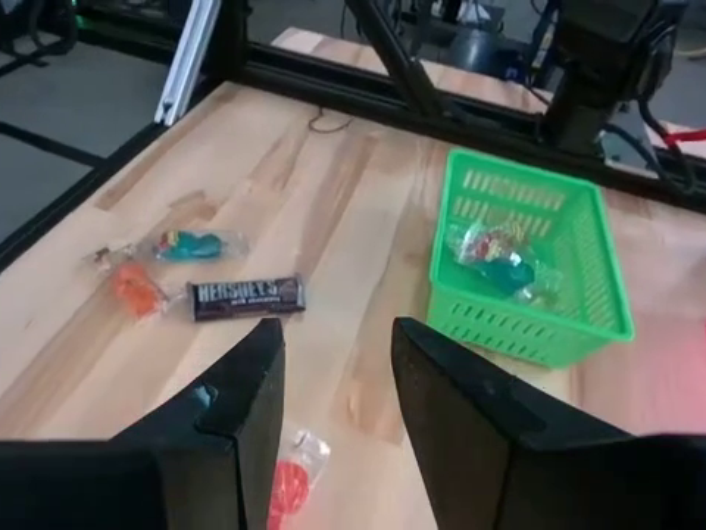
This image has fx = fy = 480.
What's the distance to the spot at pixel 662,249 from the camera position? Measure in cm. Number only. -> 42.8
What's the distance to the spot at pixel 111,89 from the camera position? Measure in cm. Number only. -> 212.6
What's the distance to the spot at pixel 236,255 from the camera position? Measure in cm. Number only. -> 33.7
